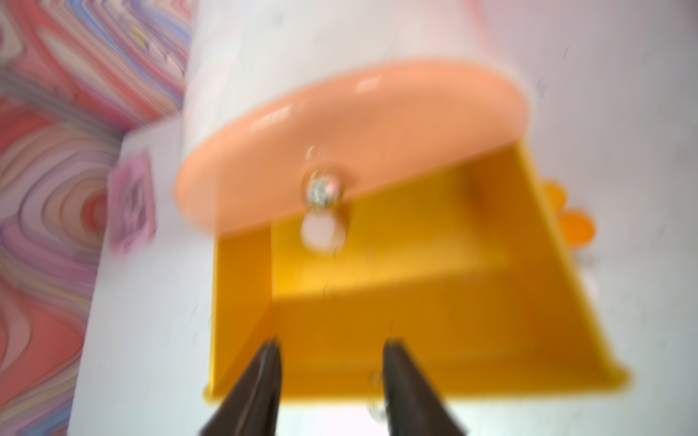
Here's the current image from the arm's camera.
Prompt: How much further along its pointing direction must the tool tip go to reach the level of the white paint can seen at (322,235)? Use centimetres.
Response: 12.3

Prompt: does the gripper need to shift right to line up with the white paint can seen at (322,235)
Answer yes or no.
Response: no

